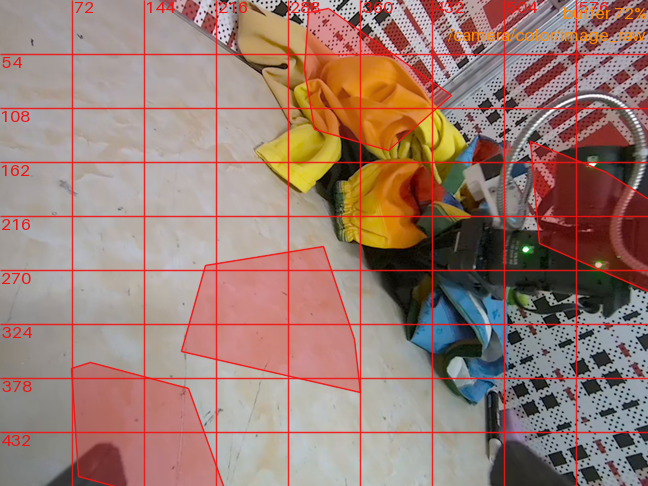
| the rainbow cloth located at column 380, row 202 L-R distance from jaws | Right 9.6 centimetres. |
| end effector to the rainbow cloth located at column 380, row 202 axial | 37.7 centimetres. |
